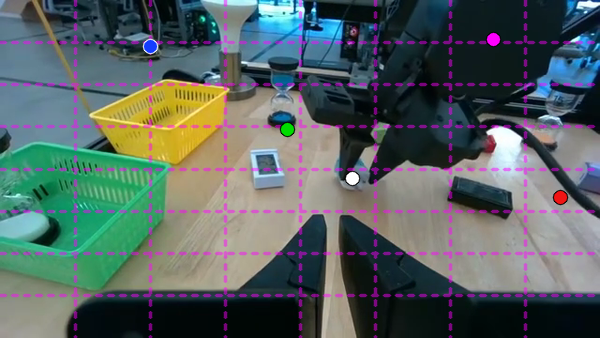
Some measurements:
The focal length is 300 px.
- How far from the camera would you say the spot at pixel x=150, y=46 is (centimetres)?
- 349.0 centimeters.
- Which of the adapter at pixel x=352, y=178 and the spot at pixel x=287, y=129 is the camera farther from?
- The spot at pixel x=287, y=129.
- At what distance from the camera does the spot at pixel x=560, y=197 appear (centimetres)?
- 35.8 centimeters.
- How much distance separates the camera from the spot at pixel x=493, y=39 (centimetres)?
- 15.8 centimeters.
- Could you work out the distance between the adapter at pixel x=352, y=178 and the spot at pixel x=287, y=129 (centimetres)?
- 17.4 centimeters.
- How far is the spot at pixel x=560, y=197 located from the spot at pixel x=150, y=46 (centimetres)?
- 403.7 centimeters.
